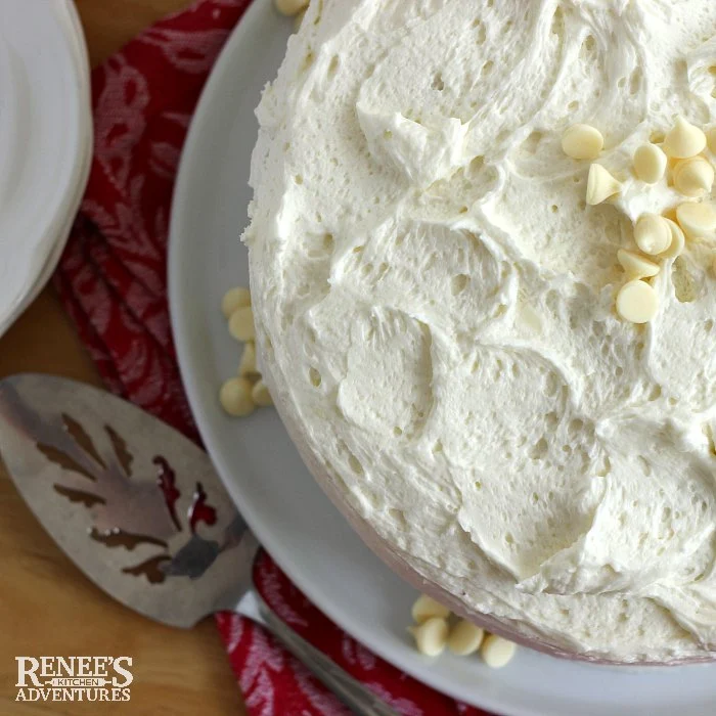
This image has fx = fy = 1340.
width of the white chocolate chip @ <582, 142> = 11 millimetres.
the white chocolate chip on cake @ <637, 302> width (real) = 11 millimetres.
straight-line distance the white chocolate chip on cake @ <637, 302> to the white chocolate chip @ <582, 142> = 43 millimetres.
